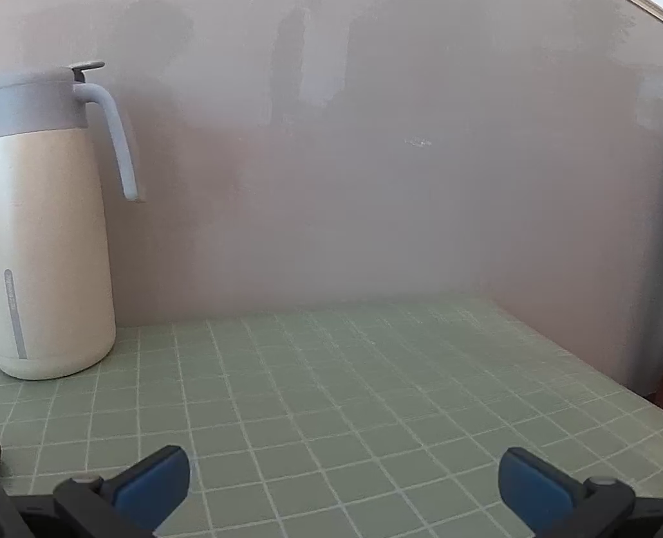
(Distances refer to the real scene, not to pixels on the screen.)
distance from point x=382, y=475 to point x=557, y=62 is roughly 61.7cm
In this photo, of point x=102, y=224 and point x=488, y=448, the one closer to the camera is point x=488, y=448.
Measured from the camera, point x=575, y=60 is 60.8cm away.
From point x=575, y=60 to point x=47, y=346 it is 75.8cm.
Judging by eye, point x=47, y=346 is 34.9cm from the camera.
